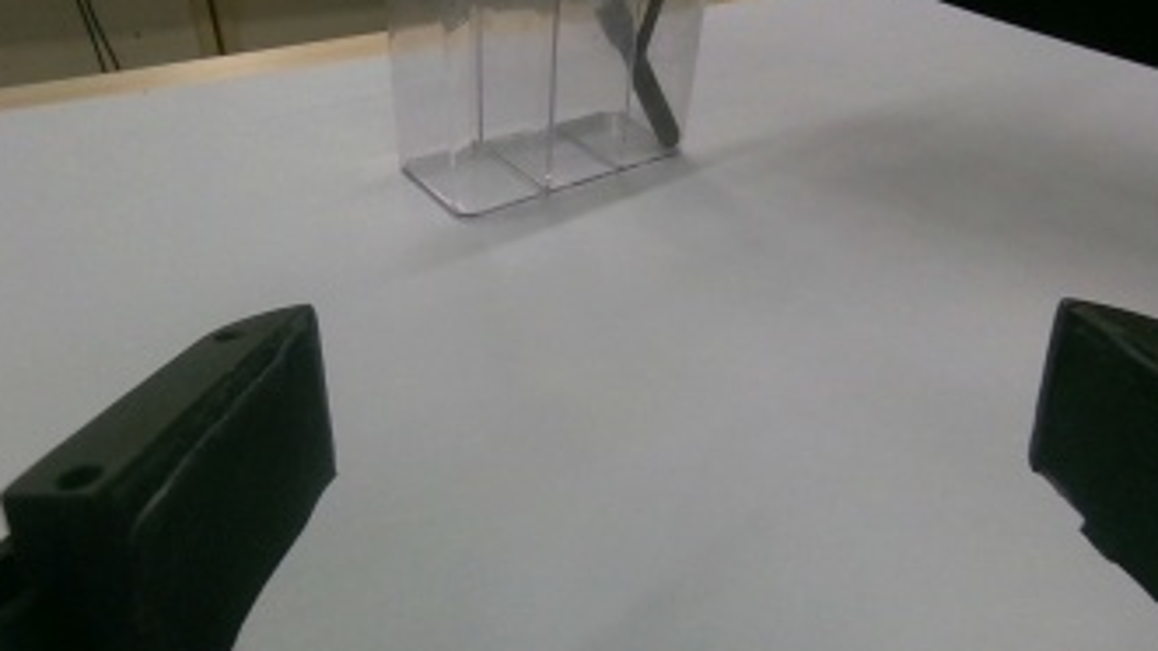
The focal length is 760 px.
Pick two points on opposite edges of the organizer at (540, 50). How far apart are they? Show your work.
Real size ≈ 13.2 cm
Opposite edges: (394, 72), (698, 52)
Size in the image = √((698 - 394)² + (72 - 52)²) = 305 px
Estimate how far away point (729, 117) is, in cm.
41.5
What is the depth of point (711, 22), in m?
0.552
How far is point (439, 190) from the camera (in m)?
0.313
